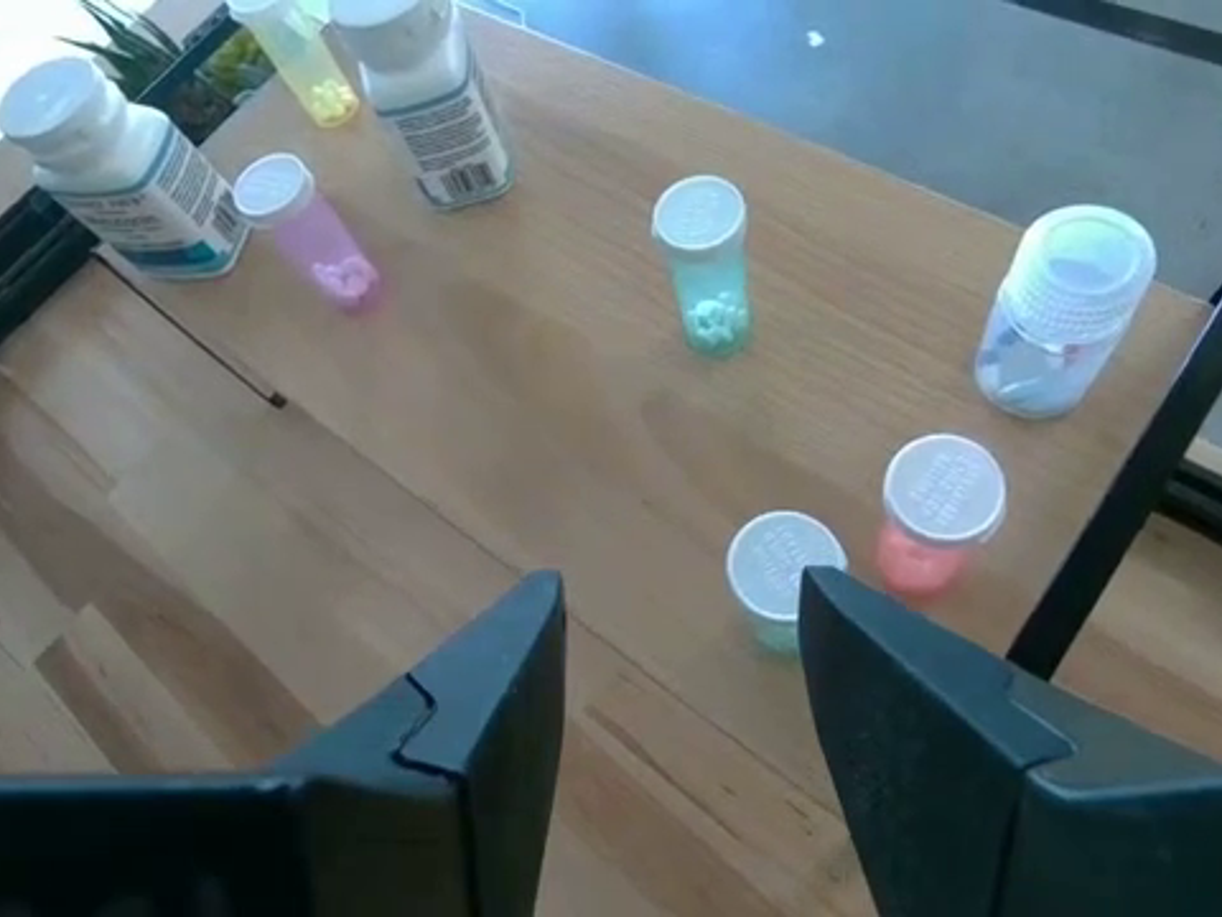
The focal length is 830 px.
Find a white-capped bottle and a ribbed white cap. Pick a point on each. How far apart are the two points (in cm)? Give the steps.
White-capped bottle: at (123, 169), depth ≈ 29.5 cm
Ribbed white cap: at (1078, 278), depth ≈ 20.4 cm
Difference in the image plane ≈ 29.8 cm
Depth difference = 29.5 − 20.4 = 9.1 cm
Distance = √(difference in the image plane² + depth difference²) = √(29.8² + 9.1²) = 31.2 cm
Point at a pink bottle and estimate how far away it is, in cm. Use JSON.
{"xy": [281, 202], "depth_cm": 27.2}
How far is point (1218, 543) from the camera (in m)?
0.37
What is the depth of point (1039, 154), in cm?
141.4
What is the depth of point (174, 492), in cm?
48.8
